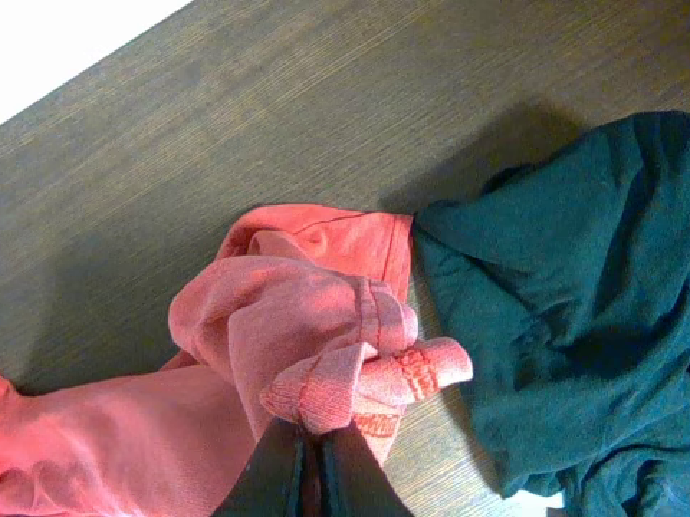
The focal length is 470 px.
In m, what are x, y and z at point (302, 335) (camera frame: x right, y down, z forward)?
(-0.012, 0.020, 0.124)

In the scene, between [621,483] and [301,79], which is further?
[301,79]

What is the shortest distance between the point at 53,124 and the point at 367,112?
12.12 inches

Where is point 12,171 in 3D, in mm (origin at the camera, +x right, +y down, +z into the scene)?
(-327, -86, 432)

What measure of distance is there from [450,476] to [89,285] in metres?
0.356

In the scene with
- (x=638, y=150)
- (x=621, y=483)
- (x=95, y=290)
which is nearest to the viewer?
(x=638, y=150)

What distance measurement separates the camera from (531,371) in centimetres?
34.9

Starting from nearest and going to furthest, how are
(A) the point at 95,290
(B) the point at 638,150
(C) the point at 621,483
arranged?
(B) the point at 638,150
(C) the point at 621,483
(A) the point at 95,290

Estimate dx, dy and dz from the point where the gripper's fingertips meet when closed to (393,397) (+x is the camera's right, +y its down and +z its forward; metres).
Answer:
(0.018, -0.004, 0.009)

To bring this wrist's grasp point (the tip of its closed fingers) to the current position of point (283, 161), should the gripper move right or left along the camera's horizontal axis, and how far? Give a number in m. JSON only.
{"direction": "left", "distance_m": 0.050}

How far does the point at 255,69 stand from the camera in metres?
0.441

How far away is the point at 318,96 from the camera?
436 mm

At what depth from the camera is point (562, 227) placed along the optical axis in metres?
0.339

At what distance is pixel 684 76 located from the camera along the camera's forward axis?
42.9 centimetres

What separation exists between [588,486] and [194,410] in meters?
0.301

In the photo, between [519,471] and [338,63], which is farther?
[338,63]

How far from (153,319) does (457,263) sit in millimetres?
269

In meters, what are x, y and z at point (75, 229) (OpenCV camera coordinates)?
(-0.255, -0.028, 0.422)

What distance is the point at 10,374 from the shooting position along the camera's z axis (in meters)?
0.404

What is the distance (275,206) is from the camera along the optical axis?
41.7 cm

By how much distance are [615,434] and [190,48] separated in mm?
485

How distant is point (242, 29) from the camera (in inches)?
17.64

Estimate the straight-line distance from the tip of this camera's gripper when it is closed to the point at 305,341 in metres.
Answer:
0.031

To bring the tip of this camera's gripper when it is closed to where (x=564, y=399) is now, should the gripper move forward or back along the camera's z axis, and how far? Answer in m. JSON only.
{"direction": "forward", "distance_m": 0.239}

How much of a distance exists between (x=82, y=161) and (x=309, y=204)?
0.227m

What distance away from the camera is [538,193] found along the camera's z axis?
0.345 meters
